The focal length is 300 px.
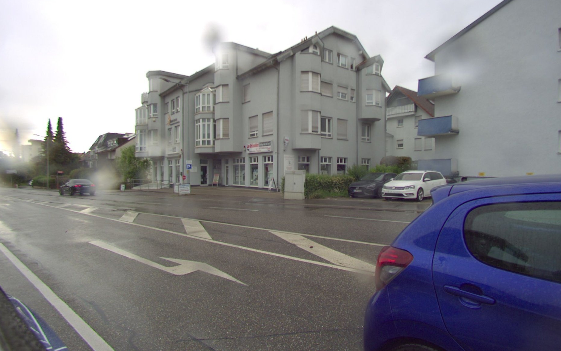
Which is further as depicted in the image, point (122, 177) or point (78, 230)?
point (122, 177)

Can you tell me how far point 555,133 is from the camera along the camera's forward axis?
16.0m

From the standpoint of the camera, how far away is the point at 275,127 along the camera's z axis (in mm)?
22290

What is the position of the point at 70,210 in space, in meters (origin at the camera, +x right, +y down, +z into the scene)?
(-9.60, 1.57, 13.66)

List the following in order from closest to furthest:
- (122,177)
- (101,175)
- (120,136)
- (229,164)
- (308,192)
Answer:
1. (308,192)
2. (229,164)
3. (101,175)
4. (122,177)
5. (120,136)

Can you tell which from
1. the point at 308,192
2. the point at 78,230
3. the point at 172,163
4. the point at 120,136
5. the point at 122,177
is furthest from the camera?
the point at 120,136

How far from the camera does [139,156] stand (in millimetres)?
33974

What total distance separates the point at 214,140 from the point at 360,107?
1344 cm

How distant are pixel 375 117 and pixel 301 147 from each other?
8936mm

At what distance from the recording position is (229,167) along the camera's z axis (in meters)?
27.9

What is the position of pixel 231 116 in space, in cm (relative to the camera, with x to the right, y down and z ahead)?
(-418, -484, 2545)

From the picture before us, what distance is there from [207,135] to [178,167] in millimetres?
6081

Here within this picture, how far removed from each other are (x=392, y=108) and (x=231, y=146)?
24.6 m

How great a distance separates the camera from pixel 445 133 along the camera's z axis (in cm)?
1977

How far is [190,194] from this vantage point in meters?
22.3

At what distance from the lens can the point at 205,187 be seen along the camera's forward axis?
28.9 m

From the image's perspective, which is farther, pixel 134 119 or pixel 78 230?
pixel 134 119

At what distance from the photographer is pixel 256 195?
67.3 ft

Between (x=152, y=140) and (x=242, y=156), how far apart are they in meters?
12.7

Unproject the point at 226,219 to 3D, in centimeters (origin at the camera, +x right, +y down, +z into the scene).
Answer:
(-176, 141, 987)

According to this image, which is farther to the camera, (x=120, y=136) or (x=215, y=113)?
(x=120, y=136)

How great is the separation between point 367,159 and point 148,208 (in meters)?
20.6

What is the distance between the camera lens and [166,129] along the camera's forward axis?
1265 inches
